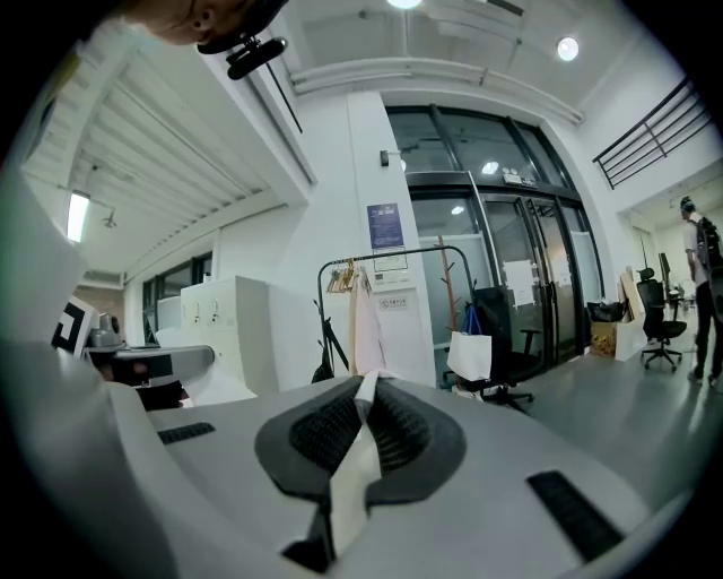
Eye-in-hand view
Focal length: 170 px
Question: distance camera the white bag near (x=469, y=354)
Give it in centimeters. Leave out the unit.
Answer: 96

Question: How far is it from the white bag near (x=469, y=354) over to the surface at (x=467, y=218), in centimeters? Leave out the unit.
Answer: 181

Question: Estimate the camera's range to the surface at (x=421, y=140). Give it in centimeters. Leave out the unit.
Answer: 212

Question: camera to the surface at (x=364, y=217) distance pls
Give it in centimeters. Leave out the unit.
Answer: 159

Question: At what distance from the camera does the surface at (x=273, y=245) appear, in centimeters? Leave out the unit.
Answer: 168

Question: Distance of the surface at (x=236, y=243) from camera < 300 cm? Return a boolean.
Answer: true

